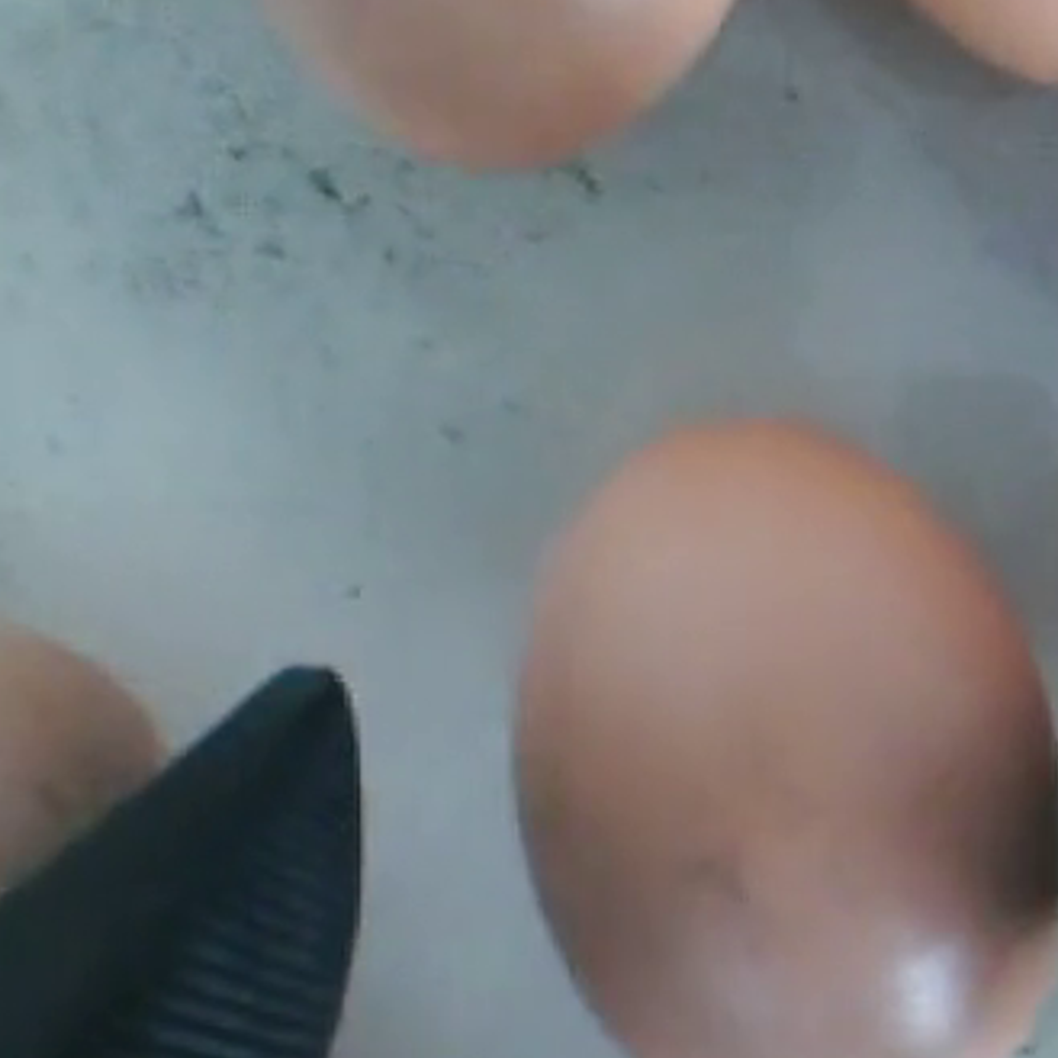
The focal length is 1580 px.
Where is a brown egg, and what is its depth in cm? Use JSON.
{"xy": [789, 747], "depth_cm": 11.1}
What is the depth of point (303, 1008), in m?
0.102
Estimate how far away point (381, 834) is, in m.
0.156
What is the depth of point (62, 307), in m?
0.152
